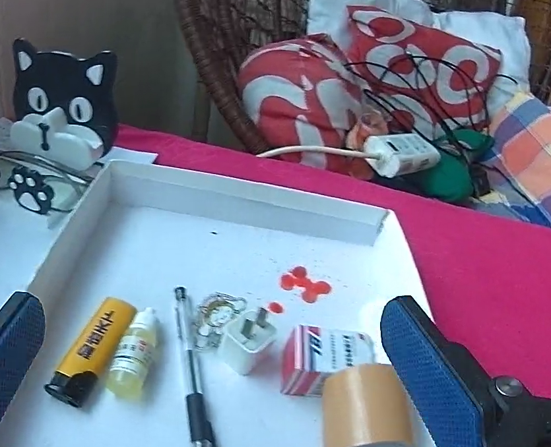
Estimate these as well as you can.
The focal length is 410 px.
[request] How far off is the spot at (164,280) from whoever took this picture?
a. 165 mm b. 287 mm
[reply] b.
[request] How far off is the spot at (233,117) from whoever took this picture?
a. 459 mm b. 220 mm
[reply] a.
[request] How far off is the spot at (415,233) from whoever took this picture?
a. 263 mm b. 169 mm c. 634 mm d. 408 mm
[reply] d.
[request] How far off is the spot at (59,48) from whoever took this picture?
a. 741 mm b. 299 mm c. 471 mm
[reply] c.
[request] How far off is the spot at (248,331) from whoever took this picture?
a. 332 mm b. 234 mm
[reply] b.
[request] How far off is the spot at (396,171) from whoever took this picture?
a. 255 mm b. 485 mm
[reply] b.
